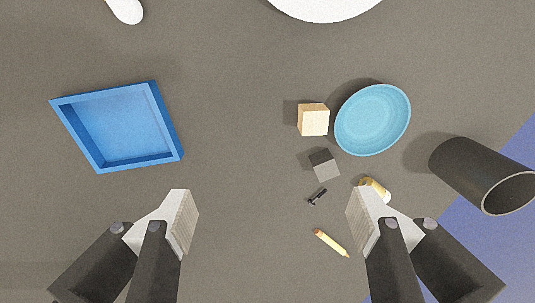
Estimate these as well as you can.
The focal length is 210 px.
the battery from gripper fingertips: 28.6 cm.
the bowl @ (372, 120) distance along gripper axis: 19.1 cm.
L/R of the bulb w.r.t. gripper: Left.
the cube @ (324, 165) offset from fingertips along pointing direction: 15.1 cm.
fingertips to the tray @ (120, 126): 27.1 cm.
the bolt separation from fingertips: 26.6 cm.
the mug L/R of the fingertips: Right.
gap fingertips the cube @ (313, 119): 17.6 cm.
